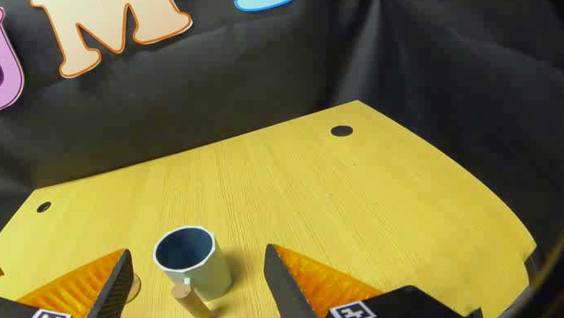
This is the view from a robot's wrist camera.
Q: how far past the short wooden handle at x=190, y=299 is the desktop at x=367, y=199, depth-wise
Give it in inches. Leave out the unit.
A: 8.0
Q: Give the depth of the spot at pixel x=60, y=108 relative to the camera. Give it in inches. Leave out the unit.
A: 19.2
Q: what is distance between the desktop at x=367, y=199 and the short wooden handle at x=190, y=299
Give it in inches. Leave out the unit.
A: 12.5
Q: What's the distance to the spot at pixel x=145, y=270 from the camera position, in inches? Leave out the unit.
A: 13.6
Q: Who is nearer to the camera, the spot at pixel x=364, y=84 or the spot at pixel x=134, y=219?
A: spot at pixel x=134, y=219
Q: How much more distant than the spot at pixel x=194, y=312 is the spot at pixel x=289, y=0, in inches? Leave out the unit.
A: 13.0
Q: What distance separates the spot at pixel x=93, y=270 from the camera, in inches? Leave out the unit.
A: 3.7
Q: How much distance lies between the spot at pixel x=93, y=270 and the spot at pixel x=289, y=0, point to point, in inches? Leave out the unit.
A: 27.9
